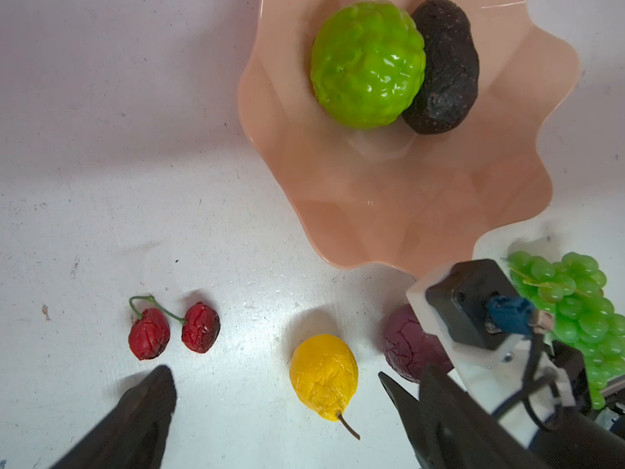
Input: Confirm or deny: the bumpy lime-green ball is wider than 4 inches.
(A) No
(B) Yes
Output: (A) No
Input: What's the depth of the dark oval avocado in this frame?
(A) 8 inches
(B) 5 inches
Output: (A) 8 inches
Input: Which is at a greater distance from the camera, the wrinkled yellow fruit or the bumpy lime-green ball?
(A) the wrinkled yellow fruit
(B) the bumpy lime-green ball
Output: (A) the wrinkled yellow fruit
